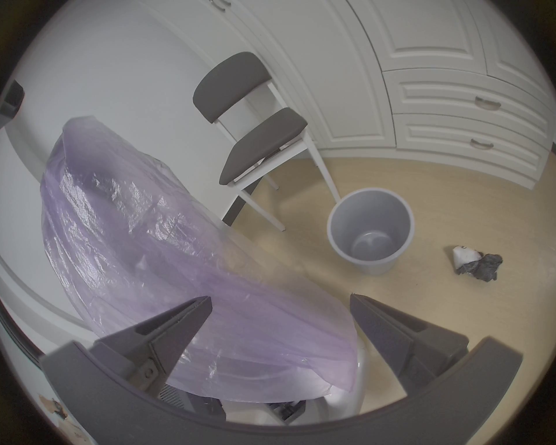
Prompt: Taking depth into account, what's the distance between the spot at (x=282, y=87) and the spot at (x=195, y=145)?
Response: 0.667 m

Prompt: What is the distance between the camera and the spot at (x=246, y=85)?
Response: 0.545 m

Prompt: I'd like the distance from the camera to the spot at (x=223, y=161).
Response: 1.044 m

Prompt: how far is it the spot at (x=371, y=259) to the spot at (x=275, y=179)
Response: 0.884 m

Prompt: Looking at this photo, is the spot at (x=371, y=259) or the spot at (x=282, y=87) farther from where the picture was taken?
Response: the spot at (x=282, y=87)

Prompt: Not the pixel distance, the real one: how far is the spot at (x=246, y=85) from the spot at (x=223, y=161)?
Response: 0.589 m

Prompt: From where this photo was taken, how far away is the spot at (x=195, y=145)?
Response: 0.879 m

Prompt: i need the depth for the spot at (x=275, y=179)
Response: 1.154 m

